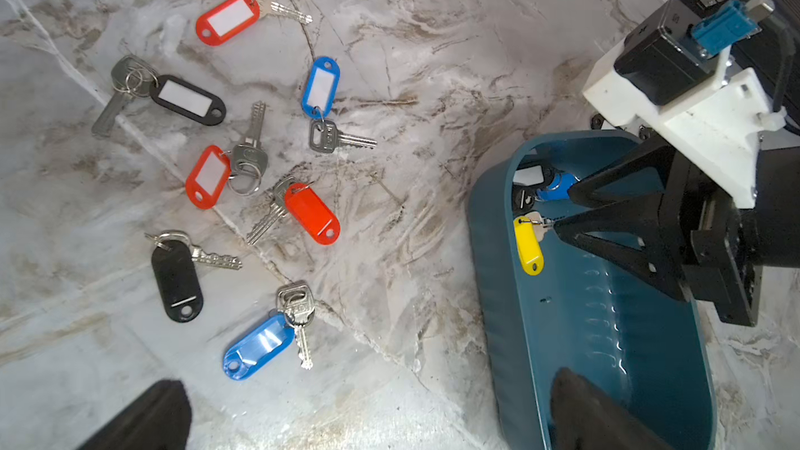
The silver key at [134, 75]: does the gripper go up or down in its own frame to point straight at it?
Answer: up
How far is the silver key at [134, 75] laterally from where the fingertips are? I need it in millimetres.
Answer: left 154
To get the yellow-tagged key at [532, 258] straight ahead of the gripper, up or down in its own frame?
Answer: down
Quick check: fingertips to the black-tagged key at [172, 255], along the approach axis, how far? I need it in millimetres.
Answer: 129
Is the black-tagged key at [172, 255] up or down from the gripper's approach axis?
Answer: down
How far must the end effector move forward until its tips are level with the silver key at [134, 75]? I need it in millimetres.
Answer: 188
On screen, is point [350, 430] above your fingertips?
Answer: no
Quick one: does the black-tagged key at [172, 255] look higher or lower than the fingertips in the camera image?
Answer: higher
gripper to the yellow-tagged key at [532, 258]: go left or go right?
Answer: right
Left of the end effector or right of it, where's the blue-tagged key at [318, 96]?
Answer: left
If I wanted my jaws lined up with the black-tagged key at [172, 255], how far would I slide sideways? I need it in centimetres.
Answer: left 12.4
